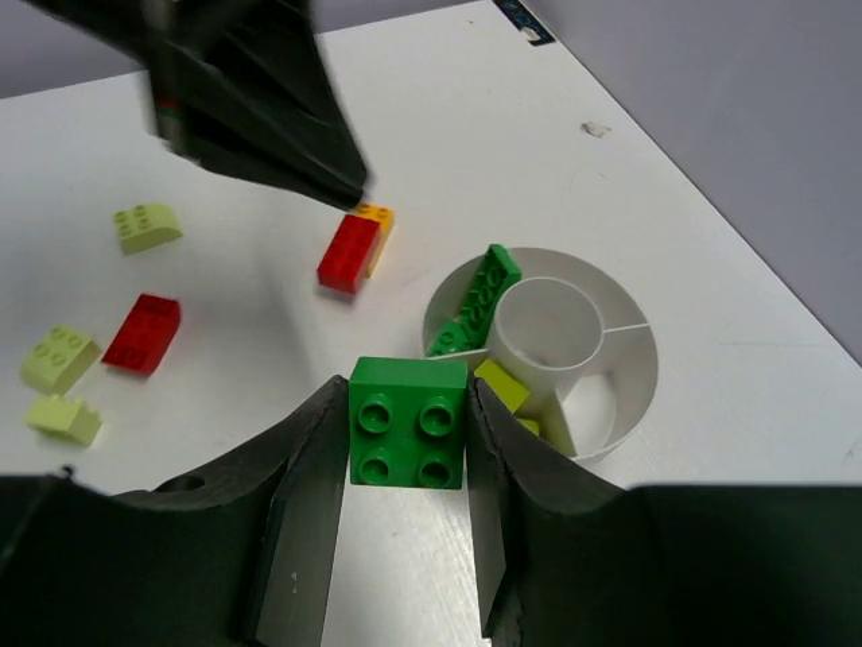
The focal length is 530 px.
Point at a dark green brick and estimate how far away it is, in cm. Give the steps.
Location: (408, 422)
Edge pixels: (403, 487), (409, 359)
Apparent span = √((409 − 403)² + (487 − 359)²) = 128 px
Actual span ≈ 3.5 cm
Depth = focal length × actual span ÷ apparent span = 530 × 3.5 ÷ 128 = 14.5 cm
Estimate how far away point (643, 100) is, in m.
0.566
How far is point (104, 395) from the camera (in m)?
0.387
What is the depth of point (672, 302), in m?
0.459
